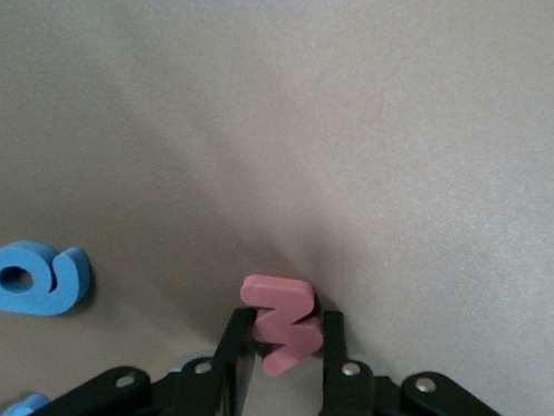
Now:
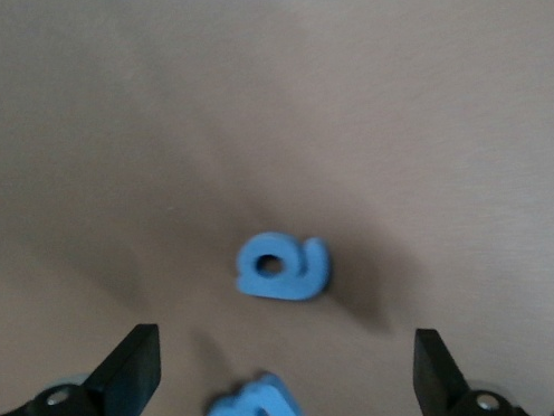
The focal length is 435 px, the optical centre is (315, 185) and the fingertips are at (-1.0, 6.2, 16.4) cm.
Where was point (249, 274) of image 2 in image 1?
out of view
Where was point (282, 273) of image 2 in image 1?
[31, 287]
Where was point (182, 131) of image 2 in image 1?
out of view
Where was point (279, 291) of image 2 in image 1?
[29, 306]
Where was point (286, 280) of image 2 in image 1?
[35, 294]
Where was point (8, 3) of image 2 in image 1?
out of view
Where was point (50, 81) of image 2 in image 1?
out of view
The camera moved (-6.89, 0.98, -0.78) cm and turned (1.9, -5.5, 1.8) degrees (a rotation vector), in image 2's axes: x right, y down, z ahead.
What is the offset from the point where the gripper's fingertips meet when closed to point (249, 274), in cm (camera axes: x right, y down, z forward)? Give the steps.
Match in image 1: out of view, so can't triangulate
Depth by eye ≈ 16.2 cm
Right of the camera = (x - centre x) * depth / focal length = (249 - 315) * 16.2 / 435 = -2.5 cm
Down from the camera = (y - centre y) * depth / focal length = (274 - 185) * 16.2 / 435 = 3.3 cm
Offset = (right, down, depth) - fingertips = (-2.5, 3.3, 16.2) - (-1.0, 6.2, 16.4) = (-1.5, -2.9, -0.2) cm
Is that point where the fingertips would close? no
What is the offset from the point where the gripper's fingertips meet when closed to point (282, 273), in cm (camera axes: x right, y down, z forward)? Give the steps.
Match in image 1: (31, 287)
Lens distortion: small
Without the rotation = (31, 287) rotated by (-1.9, 5.5, -1.8) degrees = (88, 304)
Disparity in x = 88 - 282 = -194 px
Pixels from centre = 88 - 315 = -227 px
Depth = (focal length * move right - pixels from centre * move ahead) / disparity = (435 * (-6.89) - (-227) * (-0.78)) / (-194) = (-2997.15 - 177.06) / (-194) = -3174.21 / (-194) = 16.4 cm
Right of the camera = (x - centre x) * depth / focal length = (282 - 315) * 16.4 / 435 = -1.2 cm
Down from the camera = (y - centre y) * depth / focal length = (273 - 185) * 16.4 / 435 = 3.3 cm
Offset = (right, down, depth) - fingertips = (-1.2, 3.3, 16.4) - (-1.0, 6.2, 16.4) = (-0.2, -2.9, 0.0) cm
Is that point where the fingertips would close? no
